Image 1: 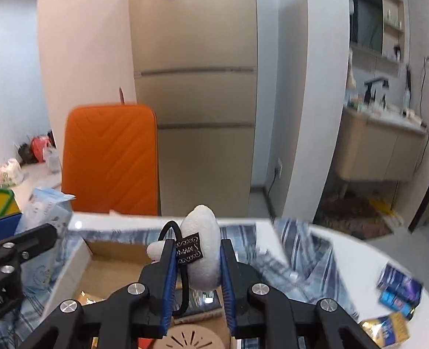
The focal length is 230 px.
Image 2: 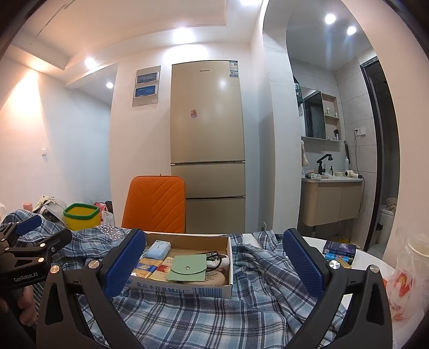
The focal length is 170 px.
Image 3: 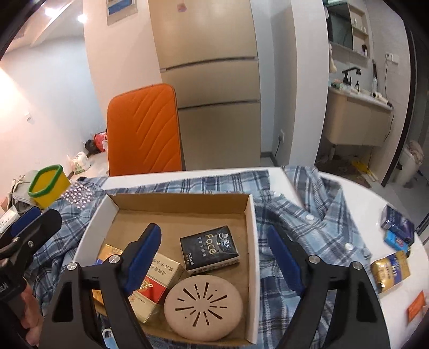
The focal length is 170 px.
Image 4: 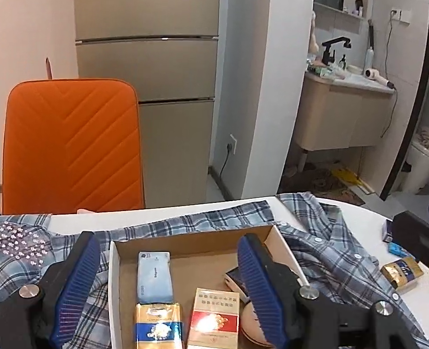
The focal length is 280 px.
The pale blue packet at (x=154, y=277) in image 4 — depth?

0.320 metres

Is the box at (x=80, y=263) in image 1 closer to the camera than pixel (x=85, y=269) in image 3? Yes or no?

No

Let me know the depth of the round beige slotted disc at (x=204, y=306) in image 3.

0.128 metres

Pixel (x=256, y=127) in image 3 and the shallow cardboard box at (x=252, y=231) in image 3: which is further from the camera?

Pixel (x=256, y=127) in image 3

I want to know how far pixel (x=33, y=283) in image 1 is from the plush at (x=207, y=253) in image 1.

0.142 metres

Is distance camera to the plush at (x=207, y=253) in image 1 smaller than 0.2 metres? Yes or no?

Yes

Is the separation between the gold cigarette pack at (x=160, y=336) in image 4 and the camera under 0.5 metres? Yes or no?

Yes

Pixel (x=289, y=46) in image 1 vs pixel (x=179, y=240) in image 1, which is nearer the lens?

Pixel (x=179, y=240) in image 1

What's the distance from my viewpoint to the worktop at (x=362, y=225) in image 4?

0.502 metres

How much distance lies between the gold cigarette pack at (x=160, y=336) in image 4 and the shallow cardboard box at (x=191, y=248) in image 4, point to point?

0.144 metres

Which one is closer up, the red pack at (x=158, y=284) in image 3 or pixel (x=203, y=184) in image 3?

The red pack at (x=158, y=284) in image 3

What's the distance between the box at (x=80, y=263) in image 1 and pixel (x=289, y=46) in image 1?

1.313 metres

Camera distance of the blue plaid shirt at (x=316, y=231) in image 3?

0.172 metres

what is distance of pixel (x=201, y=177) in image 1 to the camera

1.087 metres

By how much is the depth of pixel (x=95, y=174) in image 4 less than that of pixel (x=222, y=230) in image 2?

0.567 metres

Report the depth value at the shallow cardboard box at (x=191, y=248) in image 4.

0.385 metres

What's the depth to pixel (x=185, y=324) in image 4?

0.298 metres

